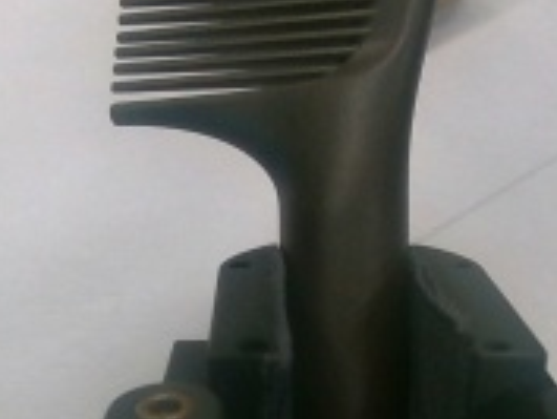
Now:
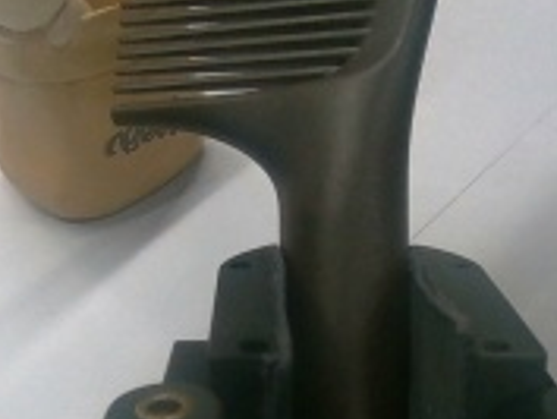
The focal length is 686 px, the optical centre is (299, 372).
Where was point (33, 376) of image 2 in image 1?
hidden
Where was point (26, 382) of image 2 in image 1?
hidden
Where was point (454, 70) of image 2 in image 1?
out of view
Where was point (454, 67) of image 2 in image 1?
out of view
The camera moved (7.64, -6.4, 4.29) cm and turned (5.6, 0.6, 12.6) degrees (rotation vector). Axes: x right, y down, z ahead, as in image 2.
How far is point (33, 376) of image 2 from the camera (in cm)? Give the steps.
Same point in image 1: hidden, so can't triangulate
Depth ≈ 23.1 cm
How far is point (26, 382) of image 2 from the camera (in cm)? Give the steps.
Same point in image 1: hidden, so can't triangulate
Depth ≈ 22.9 cm
